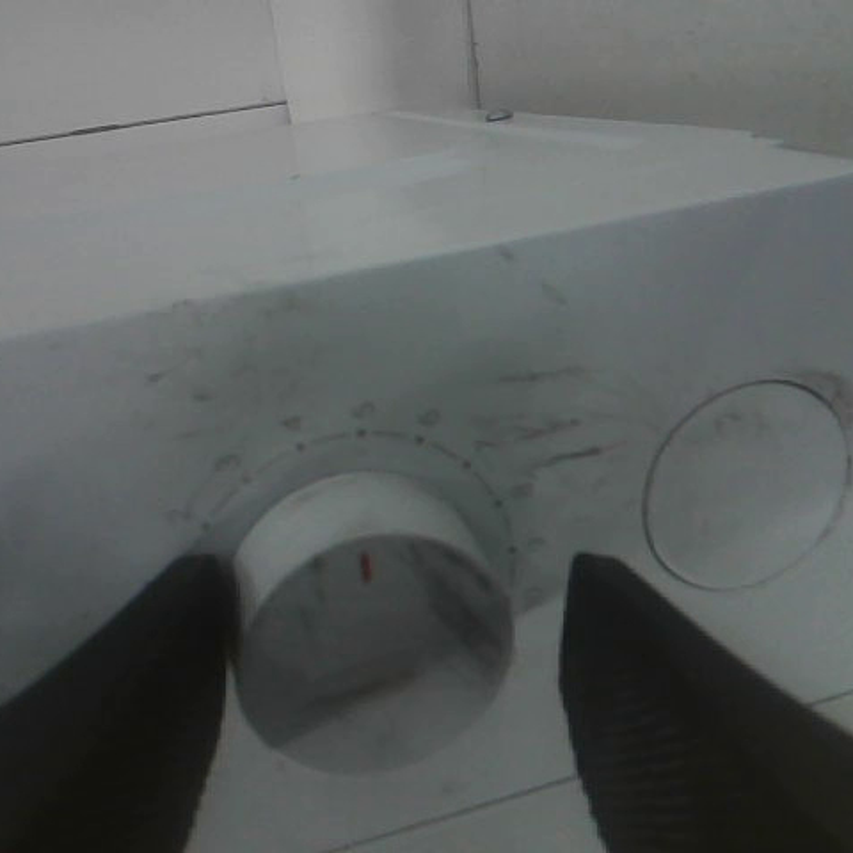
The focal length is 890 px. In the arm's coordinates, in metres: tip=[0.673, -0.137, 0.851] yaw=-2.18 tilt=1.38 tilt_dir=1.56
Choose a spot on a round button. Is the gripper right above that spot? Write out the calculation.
Round button: at (745, 480)
Spot straight below the gripper: (386, 622)
Gap right in the image ≈ -0.010 m, after correcting for the viewing angle (in raw pixels, the point is right of the landing spot)
Gap up in the image ≈ -0.002 m
Image right, in the arm's axes = (cos(yaw), sin(yaw)) = (cos(-2.18), sin(-2.18)) = (-0.572, -0.820)
Image up, in the arm's axes = (-sin(yaw), cos(yaw)) = (0.820, -0.572)
Move = gap right · image right + gap up · image up = -0.010 · (-0.572, -0.820) + (-0.002) · (0.820, -0.572) = (0.004, 0.009) m
New position = tip + move = (0.673, -0.137) + (0.004, 0.009) = (0.677, -0.128) m
Distance to move = √(0.004² + 0.009²) = 0.010 m
Lined up (within 0.02 m)? 0.010 < 0.02, so yes
